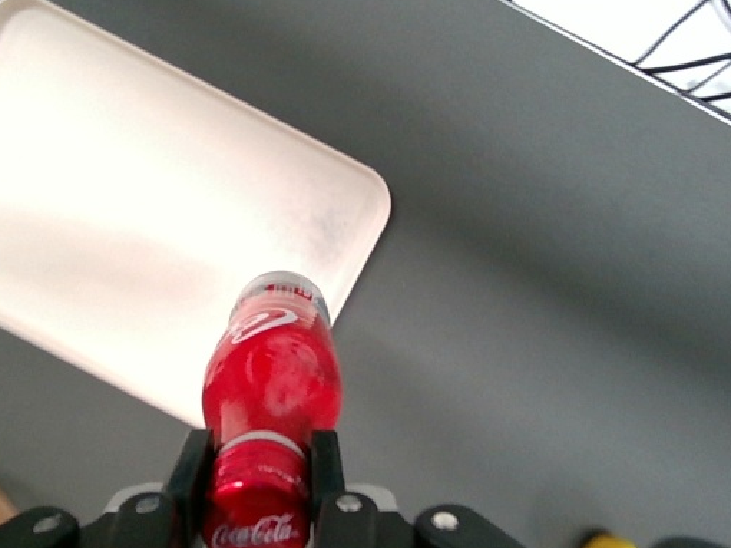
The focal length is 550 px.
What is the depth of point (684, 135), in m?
0.473
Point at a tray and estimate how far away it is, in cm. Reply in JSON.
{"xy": [96, 202], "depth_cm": 48.2}
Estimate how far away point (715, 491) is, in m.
0.499
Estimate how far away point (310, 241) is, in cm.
48.2
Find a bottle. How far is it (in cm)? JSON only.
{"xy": [271, 386], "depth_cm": 16.5}
